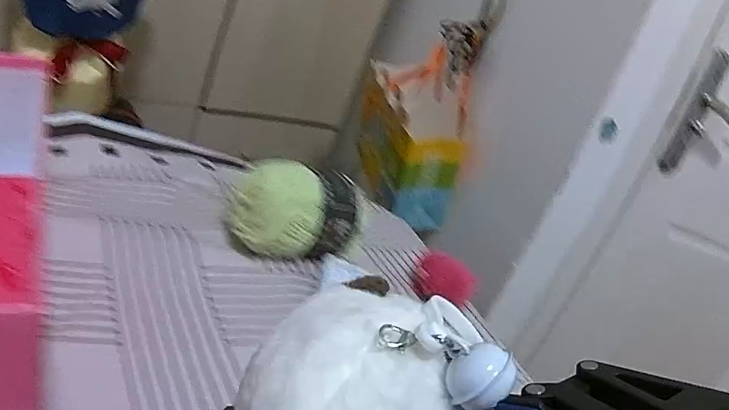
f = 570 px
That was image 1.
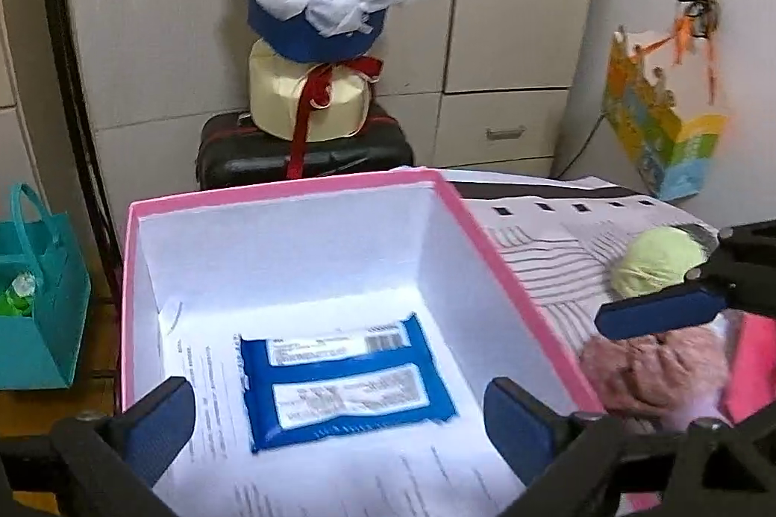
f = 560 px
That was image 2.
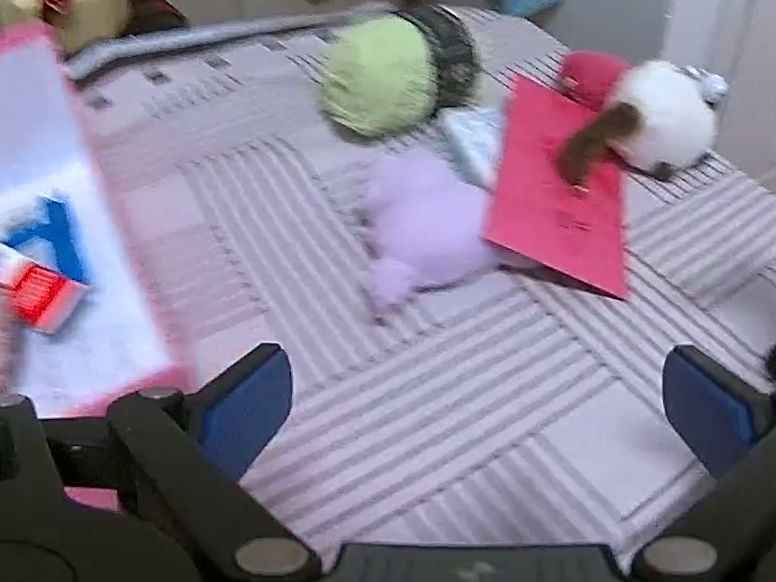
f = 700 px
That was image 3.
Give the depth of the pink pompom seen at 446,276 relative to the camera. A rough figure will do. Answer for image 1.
0.52 meters
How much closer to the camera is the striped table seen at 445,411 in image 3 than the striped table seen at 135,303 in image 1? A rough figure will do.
0.05 meters
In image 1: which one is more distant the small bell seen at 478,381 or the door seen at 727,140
The door
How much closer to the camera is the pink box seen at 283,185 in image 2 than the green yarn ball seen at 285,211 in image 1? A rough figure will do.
0.08 meters
